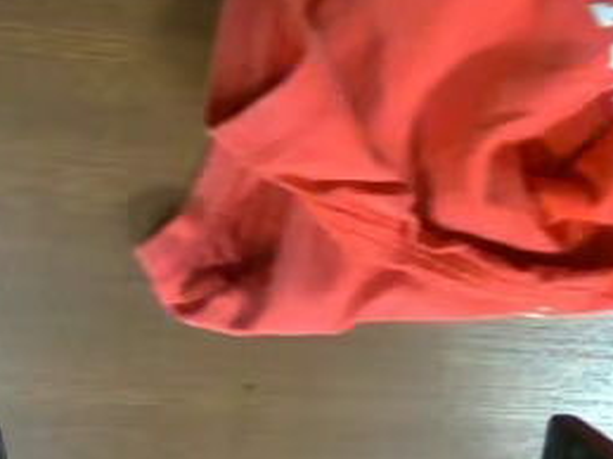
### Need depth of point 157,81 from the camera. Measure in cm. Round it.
Approximately 30 centimeters.

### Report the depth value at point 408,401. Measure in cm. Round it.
About 36 centimeters from the camera.

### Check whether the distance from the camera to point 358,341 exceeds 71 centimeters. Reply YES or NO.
NO.

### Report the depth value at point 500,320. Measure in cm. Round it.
Estimated at 35 centimeters.

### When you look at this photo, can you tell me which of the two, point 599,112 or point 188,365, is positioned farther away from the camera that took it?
Probably point 188,365.

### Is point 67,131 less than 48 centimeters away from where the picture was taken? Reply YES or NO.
YES.

